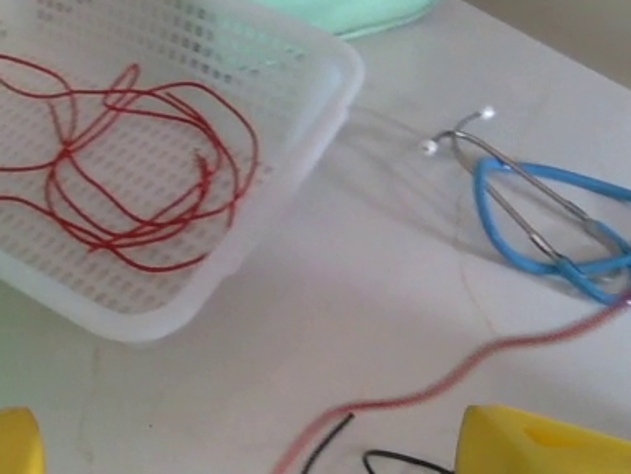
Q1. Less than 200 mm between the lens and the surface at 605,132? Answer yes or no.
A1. No.

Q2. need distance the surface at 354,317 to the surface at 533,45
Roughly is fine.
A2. Approx. 364 mm.

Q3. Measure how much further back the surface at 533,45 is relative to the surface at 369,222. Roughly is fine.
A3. Approx. 155 mm.

